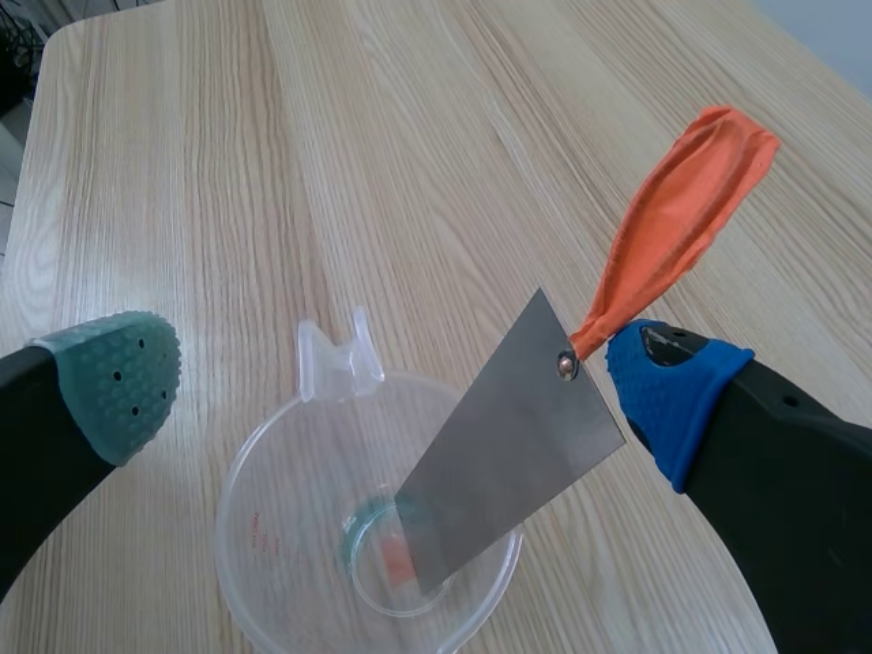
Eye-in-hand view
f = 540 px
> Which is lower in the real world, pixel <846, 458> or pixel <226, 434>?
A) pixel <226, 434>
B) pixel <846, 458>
A
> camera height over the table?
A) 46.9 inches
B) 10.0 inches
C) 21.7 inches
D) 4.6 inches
B
